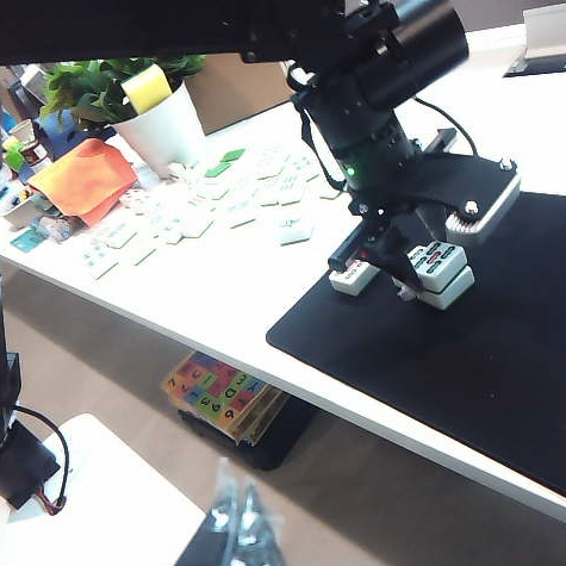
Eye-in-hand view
Suppose the image is cut down the middle and the two halves trade places. Would the orange cloth seen at (87, 179) then sit in the right-hand half?

Yes.

After a horizontal flip of this frame, like a selfie preview, where would the potted plant appear: right or left?

Right.

